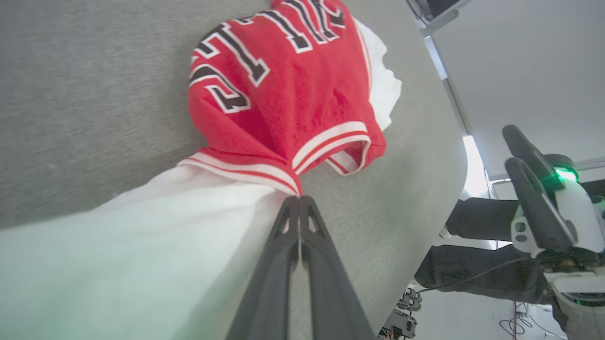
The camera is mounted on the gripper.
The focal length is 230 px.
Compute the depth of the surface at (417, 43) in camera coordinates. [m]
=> roughly 0.500 m
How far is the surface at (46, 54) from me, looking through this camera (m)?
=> roughly 0.135 m
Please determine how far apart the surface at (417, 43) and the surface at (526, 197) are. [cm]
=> roughly 43.3 cm
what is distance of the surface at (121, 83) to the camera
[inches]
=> roughly 6.1 in
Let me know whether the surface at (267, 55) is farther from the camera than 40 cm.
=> no
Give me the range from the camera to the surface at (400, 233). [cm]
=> roughly 31.1 cm
